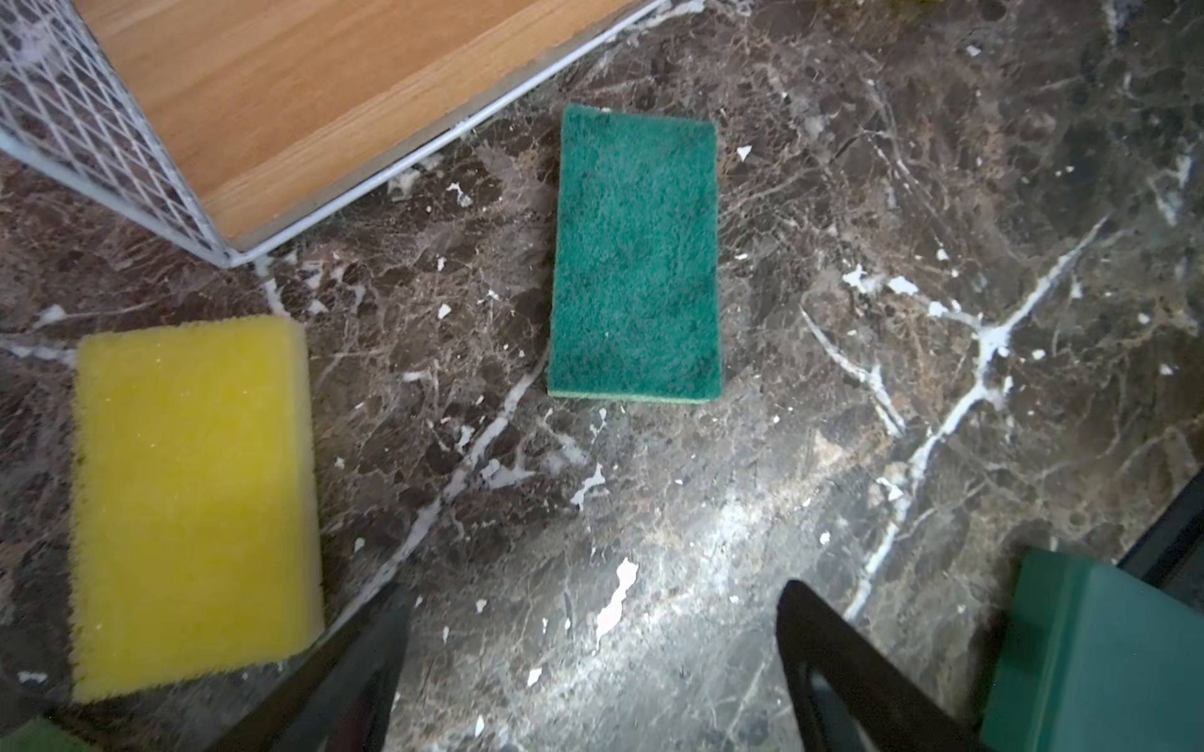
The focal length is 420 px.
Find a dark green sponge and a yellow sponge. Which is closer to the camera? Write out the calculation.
Dark green sponge: at (637, 236), depth ≈ 17.8 cm
Yellow sponge: at (194, 515), depth ≈ 14.8 cm
Depths: 14.8 < 17.8
Closer: yellow sponge
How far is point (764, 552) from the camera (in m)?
0.186
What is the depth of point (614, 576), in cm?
17.8
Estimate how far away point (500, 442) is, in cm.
18.1
